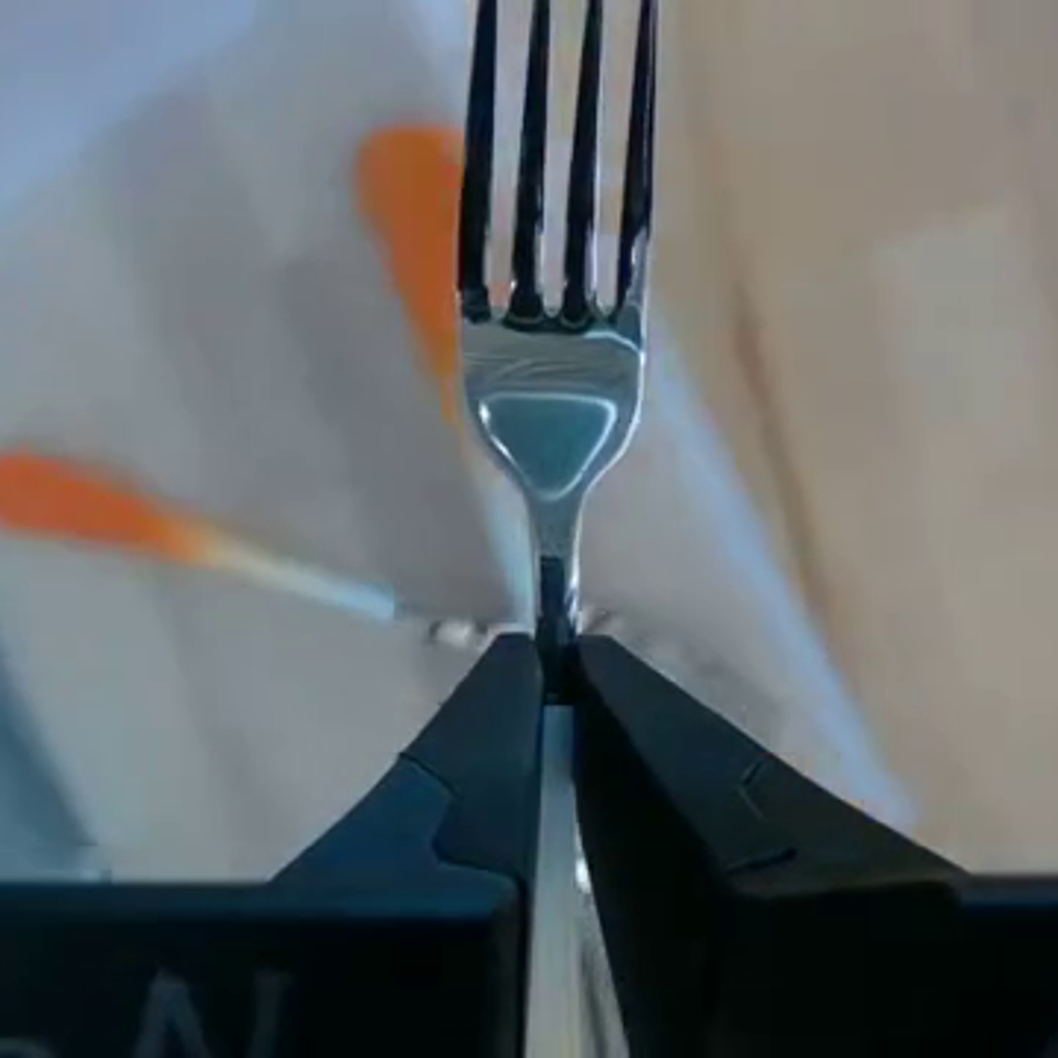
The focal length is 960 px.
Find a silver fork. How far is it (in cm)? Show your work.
Location: (551, 357)
Edge pixels: (461, 332), (643, 339)
Apparent span = sqrt((643 - 461)**2 + (339 - 332)**2) = 182 px
Actual span ~ 2.0 cm
Depth = focal length * actual span / apparent span = 960 * 2.0 / 182 = 10.5 cm
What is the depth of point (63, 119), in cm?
18.7
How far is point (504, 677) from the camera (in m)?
0.09
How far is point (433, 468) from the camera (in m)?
0.19
